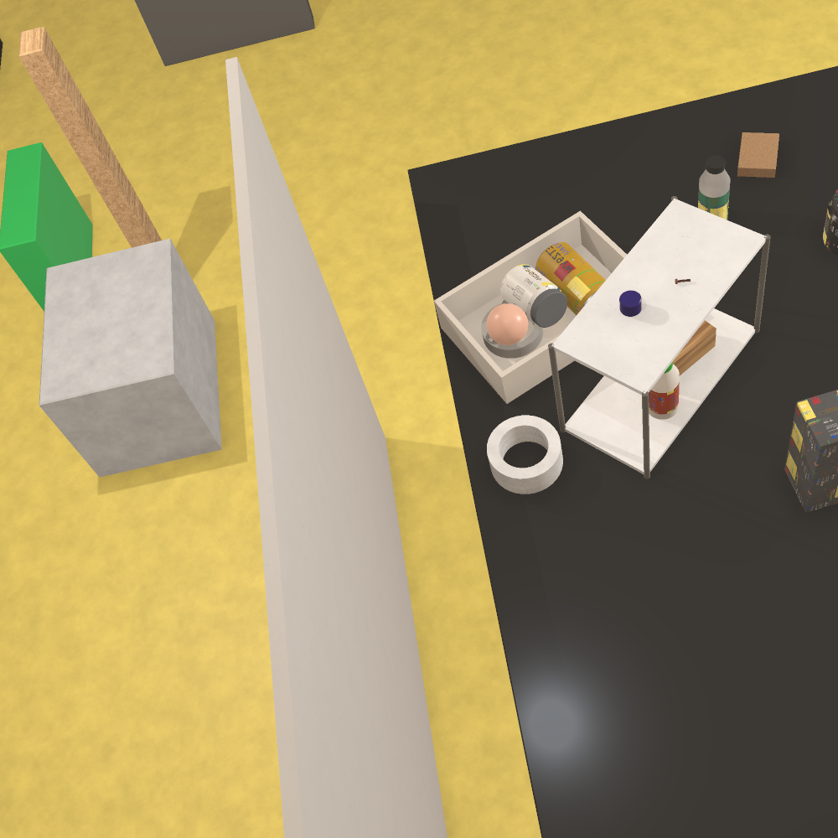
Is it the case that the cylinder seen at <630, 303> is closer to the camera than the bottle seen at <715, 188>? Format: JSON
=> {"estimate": true}
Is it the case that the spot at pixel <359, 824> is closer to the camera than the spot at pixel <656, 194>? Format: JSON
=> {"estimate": true}
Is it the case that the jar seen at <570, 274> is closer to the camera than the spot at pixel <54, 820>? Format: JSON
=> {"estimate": true}
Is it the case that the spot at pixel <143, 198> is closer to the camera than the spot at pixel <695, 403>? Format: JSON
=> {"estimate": false}
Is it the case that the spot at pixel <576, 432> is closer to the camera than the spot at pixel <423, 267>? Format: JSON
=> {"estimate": true}
